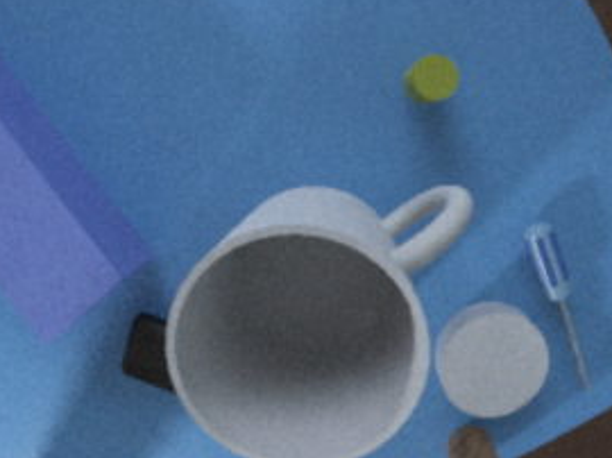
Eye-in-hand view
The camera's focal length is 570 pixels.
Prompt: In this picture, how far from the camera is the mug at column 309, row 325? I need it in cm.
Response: 29.6 cm.

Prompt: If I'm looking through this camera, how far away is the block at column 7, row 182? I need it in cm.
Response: The depth is 24.7 cm.

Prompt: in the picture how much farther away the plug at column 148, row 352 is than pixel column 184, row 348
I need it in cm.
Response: Around 9.6 cm deeper.

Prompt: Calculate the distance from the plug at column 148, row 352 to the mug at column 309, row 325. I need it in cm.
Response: approx 8.7 cm

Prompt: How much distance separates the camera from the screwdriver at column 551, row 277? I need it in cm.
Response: Approximately 27.0 cm.

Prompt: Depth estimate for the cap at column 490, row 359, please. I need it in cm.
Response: It's roughly 27.6 cm from the lens.

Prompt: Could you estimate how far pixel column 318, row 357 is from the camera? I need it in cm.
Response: 28.6 cm.

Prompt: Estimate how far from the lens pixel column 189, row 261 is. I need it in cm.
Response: Close to 29.9 cm.

